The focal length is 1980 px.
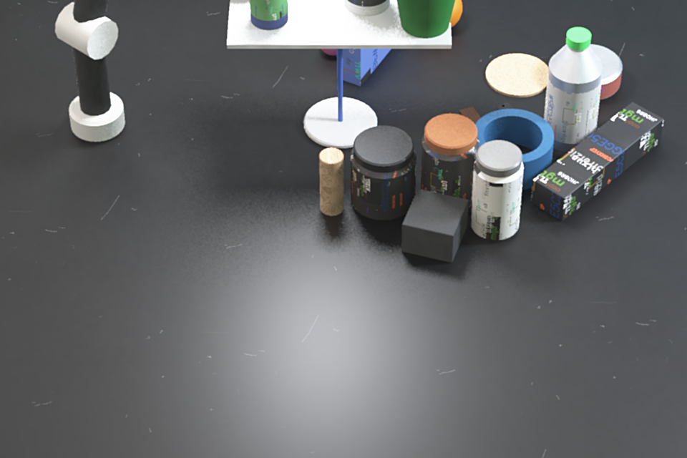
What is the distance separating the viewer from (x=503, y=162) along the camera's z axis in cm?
237.4

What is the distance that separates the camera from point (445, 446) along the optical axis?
221.6cm

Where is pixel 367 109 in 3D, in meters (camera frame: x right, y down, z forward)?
(0.032, -0.158, 2.618)

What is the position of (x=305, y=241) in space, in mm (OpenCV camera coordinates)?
(-48, 16, 2452)

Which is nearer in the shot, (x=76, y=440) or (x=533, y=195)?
(x=76, y=440)

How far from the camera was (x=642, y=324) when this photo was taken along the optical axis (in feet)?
7.71

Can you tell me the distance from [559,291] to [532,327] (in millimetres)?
69

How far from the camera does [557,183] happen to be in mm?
2467

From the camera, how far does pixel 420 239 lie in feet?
7.92

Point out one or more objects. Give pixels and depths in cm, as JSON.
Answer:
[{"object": "bottle", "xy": [573, 91], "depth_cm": 249.6}, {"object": "box", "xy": [596, 161], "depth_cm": 249.6}]

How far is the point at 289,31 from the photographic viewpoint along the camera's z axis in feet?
8.02

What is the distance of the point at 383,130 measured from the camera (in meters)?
2.46

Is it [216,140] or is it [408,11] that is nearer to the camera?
[408,11]

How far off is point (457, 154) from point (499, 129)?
0.567ft

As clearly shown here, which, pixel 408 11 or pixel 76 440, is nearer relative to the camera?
pixel 76 440

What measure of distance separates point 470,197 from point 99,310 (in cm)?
48.1

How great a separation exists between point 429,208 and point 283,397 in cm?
32.0

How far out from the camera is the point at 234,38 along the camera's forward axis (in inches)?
95.85
